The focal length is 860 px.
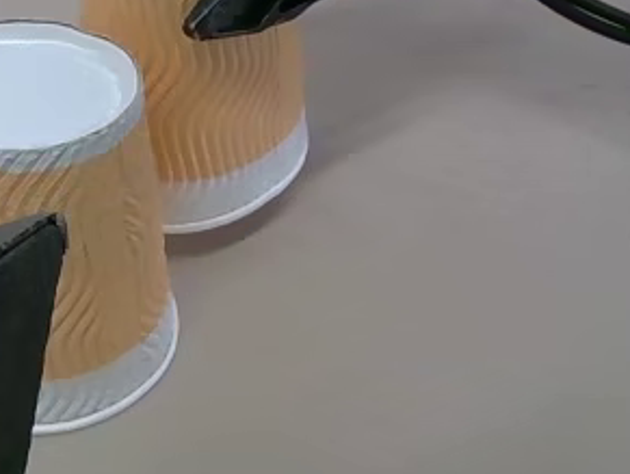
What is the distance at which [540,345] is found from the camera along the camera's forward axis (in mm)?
262

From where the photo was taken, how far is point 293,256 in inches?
10.82

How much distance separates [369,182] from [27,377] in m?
0.23

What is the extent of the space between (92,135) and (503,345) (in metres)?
0.14

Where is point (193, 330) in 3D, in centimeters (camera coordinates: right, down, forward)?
(-3.5, 2.7, 24.8)

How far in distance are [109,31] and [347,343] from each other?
112 mm

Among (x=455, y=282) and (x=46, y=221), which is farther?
(x=455, y=282)

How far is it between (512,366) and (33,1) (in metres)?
0.26

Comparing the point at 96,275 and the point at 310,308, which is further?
the point at 310,308

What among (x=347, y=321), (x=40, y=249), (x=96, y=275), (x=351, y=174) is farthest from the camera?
(x=351, y=174)

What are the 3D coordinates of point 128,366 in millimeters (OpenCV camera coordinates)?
(-49, 34, 226)

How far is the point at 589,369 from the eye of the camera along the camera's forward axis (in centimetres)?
25.8

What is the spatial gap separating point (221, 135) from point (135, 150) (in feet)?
0.19

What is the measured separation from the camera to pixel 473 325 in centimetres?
26.4

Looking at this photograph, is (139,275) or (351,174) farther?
(351,174)

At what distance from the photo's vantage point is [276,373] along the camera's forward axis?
0.24 m

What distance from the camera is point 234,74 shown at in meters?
0.24

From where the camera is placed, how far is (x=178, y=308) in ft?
0.83

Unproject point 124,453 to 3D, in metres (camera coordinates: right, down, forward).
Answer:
(-0.048, 0.055, 0.217)

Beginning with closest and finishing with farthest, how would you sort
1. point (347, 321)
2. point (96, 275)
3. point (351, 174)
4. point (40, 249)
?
point (40, 249), point (96, 275), point (347, 321), point (351, 174)

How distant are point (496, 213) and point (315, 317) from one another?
84mm

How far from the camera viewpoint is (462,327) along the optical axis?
26.3 cm

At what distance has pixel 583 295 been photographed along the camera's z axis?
279mm
